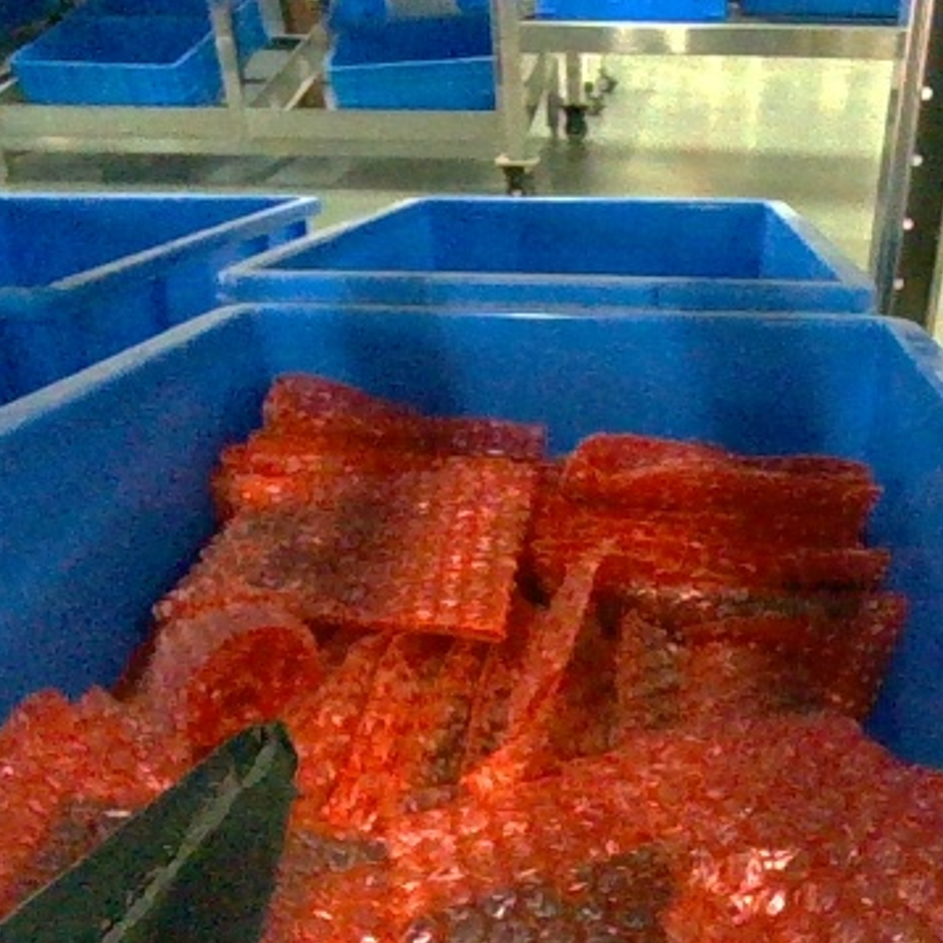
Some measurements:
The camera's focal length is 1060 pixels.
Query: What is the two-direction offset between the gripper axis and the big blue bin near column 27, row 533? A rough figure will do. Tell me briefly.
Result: Move the gripper 21 centimetres left and 11 centimetres down.
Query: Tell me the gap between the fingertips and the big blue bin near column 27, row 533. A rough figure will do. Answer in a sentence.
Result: The big blue bin near column 27, row 533 lies roughly 33 centimetres from the fingertips.
